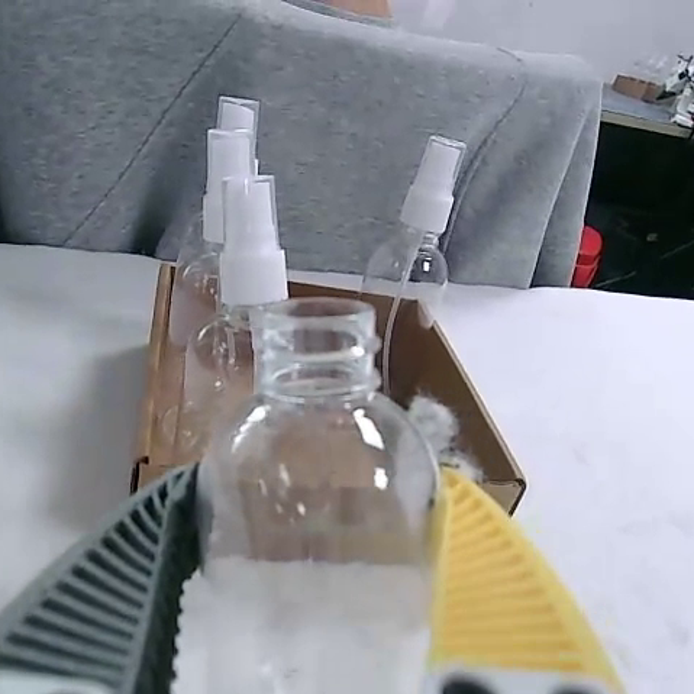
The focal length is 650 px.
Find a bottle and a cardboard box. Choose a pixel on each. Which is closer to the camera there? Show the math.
Bottle: pixel (318, 484), depth ≈ 10.6 cm
Cardboard box: pixel (423, 361), depth ≈ 39.3 cm
Compare the depths: 10.6 < 39.3
Closer to the camera: bottle
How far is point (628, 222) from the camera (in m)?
2.134
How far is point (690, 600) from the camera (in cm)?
32.2
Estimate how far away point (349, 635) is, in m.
0.112
